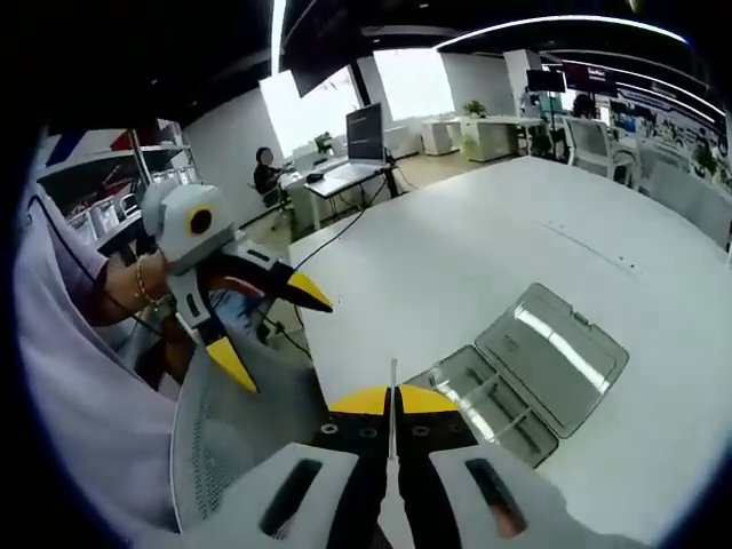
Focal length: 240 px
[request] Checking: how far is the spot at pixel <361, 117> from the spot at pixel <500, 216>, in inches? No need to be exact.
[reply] approx. 26 inches
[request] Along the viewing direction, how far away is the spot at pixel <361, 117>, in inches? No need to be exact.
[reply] approx. 32 inches
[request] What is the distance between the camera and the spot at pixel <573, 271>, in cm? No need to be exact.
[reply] approx. 35 centimetres
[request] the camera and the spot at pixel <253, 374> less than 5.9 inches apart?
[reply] no
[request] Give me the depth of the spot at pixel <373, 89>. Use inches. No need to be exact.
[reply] approx. 145 inches
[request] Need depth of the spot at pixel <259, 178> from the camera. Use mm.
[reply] approx. 3005 millimetres
